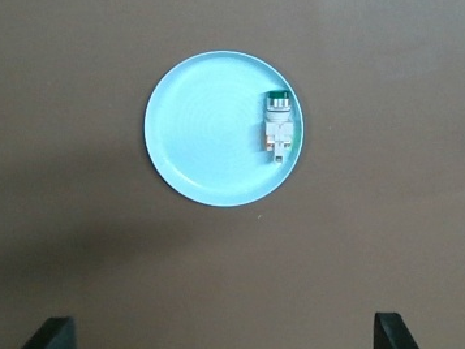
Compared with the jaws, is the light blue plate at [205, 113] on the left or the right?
Left for the light blue plate at [205, 113].

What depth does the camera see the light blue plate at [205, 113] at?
The depth is 598mm.

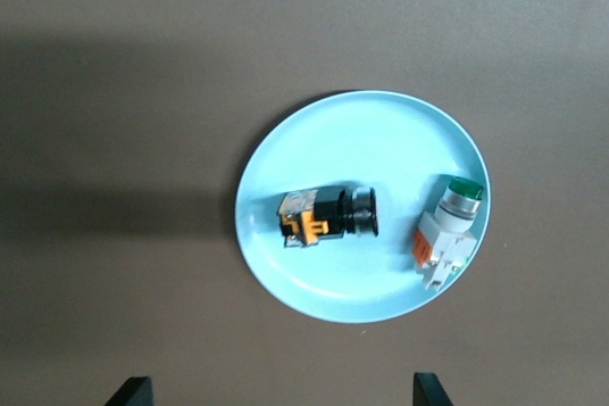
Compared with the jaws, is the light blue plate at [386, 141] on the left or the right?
Right for the light blue plate at [386, 141].

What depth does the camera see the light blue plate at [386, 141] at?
The depth is 310mm.

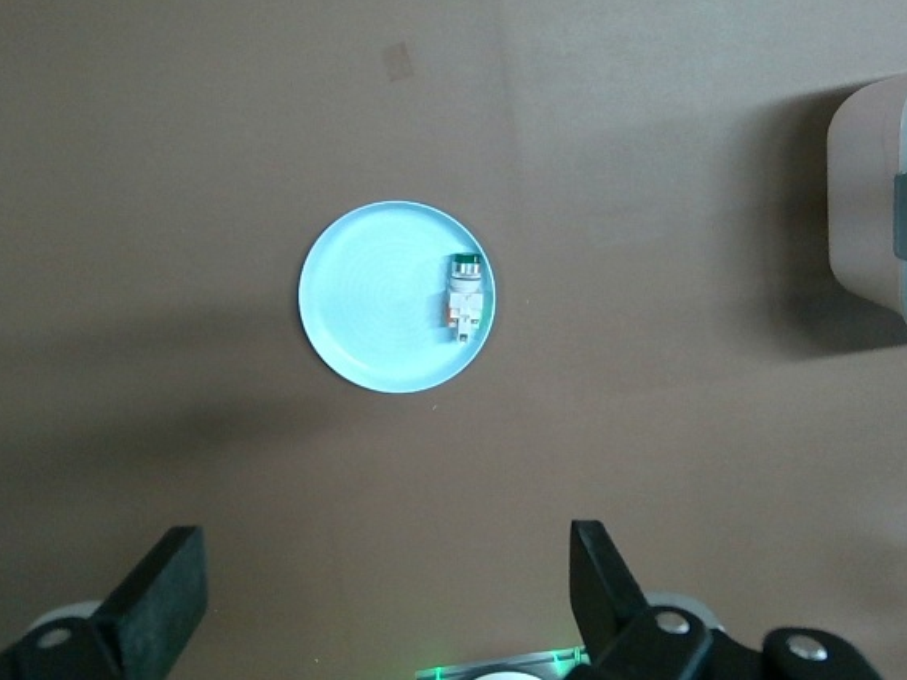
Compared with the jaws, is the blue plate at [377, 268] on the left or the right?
Left for the blue plate at [377, 268].

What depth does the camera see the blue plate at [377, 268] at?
The depth is 592mm.

